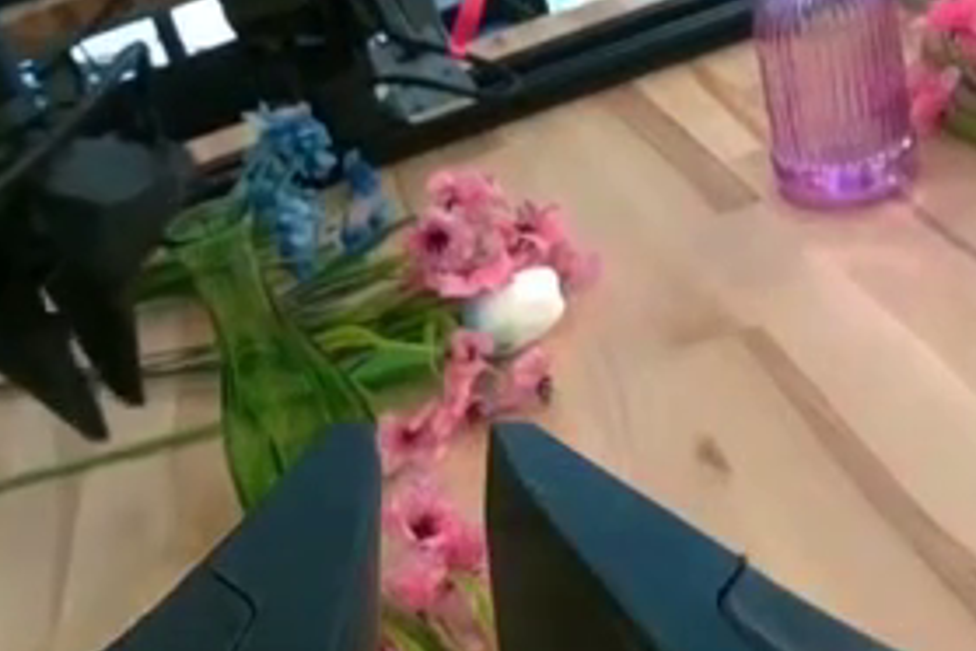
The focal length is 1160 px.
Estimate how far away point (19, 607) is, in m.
0.518
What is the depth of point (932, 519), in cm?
35.4
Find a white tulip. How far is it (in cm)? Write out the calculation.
Position in the image: (519, 309)
Edge pixels: (486, 332), (561, 287)
Apparent size = sqrt((561 - 486)^2 + (332 - 287)^2) = 87 px
Real size: about 3.9 cm
Depth = focal length * real size / apparent size = 1160 * 3.9 / 87 = 52.0 cm
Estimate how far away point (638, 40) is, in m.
0.796
